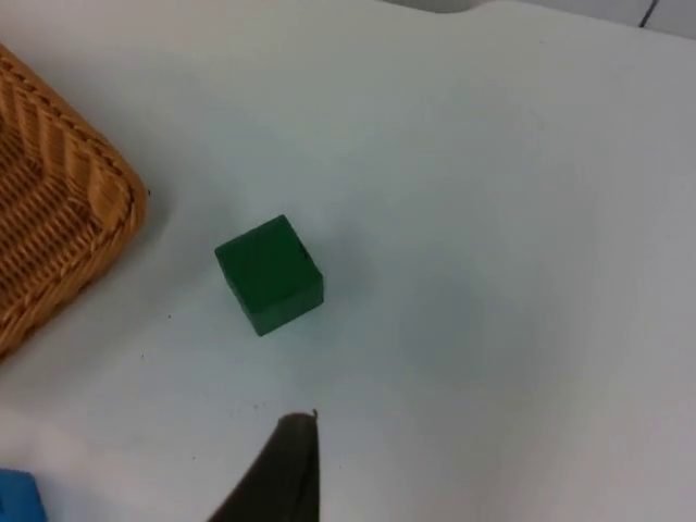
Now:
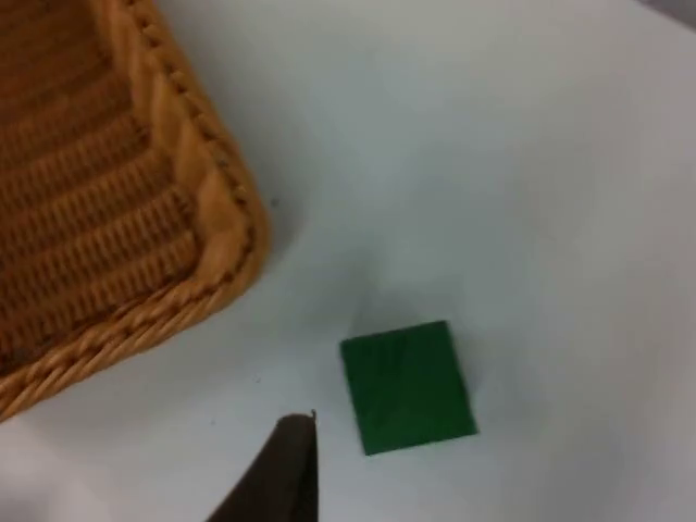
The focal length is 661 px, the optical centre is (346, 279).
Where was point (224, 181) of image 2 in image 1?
[103, 162]
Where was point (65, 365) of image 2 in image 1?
[17, 316]
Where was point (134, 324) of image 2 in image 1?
[61, 274]
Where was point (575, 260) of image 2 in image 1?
[372, 172]
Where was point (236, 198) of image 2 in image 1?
[114, 169]
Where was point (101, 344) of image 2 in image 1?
[41, 293]
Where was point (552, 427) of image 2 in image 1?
[388, 282]
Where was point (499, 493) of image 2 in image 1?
[364, 335]
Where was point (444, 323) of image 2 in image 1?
[283, 215]
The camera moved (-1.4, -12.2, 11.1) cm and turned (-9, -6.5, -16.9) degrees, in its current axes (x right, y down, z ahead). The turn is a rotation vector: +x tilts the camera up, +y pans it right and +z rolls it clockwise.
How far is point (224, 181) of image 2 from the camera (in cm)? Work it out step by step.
Match in image 1: (103, 162)
Lens distortion: small
Without the rotation = (103, 162) rotated by (9, 6.5, 16.9) degrees = (235, 1)
Parallax in y = 1 - 181 = -180 px
Pixels from centre = 1 - 279 = -278 px
Depth = (focal length × move down - pixels from centre × move ahead) / parallax = (661 × (-12.2) - (-278) × 11.1) / (-180) = (-8064.2 - (-3085.8)) / (-180) = -4978.4 / (-180) = 27.7 cm
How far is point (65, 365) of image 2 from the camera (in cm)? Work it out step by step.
Match in image 1: (17, 316)
Lens distortion: small
Without the rotation = (17, 316) rotated by (9, 6.5, 16.9) degrees = (119, 130)
Parallax in y = 130 - 365 = -235 px
Pixels from centre = 130 - 279 = -149 px
Depth = (focal length × move down - pixels from centre × move ahead) / parallax = (661 × (-12.2) - (-149) × 11.1) / (-235) = (-8064.2 - (-1653.9)) / (-235) = -6410.3 / (-235) = 27.3 cm
